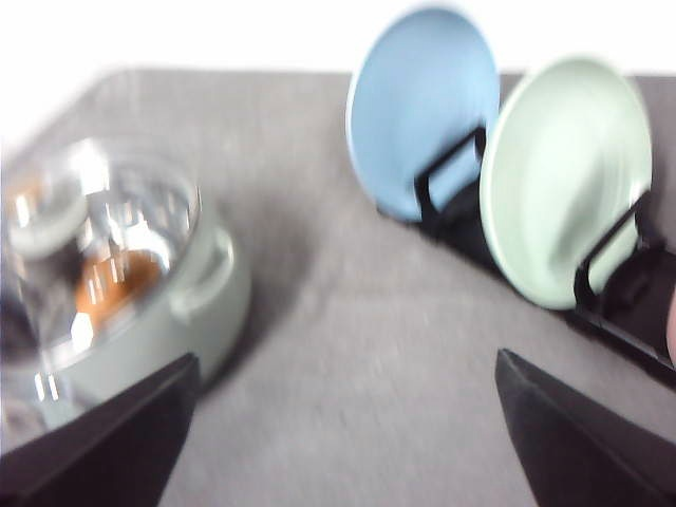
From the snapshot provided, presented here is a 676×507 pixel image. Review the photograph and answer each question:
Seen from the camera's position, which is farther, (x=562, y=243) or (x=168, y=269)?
(x=562, y=243)

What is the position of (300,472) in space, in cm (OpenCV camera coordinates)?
(-3.8, 17.9, 39.0)

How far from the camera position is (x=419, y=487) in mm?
365

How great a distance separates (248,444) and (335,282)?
18.0cm

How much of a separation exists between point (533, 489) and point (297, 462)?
32.4 cm

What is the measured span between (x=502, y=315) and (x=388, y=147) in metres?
0.199

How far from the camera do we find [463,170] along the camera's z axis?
53.3 cm

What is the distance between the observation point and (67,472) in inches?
2.89

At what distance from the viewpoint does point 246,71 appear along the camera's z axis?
2.821 ft

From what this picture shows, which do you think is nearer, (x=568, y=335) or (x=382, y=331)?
(x=568, y=335)

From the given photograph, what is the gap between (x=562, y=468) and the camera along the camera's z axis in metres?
0.094

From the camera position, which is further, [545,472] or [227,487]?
[227,487]

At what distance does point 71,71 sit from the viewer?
949 millimetres

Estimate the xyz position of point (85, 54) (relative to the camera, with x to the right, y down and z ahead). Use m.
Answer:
(-0.520, -0.393, 0.952)

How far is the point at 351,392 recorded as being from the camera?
426 mm

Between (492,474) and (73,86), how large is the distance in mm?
1021

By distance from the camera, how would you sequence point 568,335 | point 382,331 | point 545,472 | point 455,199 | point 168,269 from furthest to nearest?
point 455,199, point 382,331, point 568,335, point 168,269, point 545,472

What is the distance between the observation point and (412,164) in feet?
1.672

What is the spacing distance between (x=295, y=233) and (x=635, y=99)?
36.5 cm

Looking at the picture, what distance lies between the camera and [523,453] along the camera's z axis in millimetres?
111

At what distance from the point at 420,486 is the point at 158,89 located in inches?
32.17

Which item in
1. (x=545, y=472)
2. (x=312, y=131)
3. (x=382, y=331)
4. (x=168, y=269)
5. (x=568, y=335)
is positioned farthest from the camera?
(x=312, y=131)

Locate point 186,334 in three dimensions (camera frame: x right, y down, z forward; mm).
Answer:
(-134, 69, 400)
